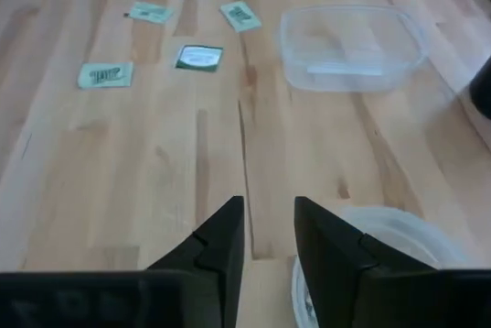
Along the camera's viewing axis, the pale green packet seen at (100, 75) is 34 centimeters out.
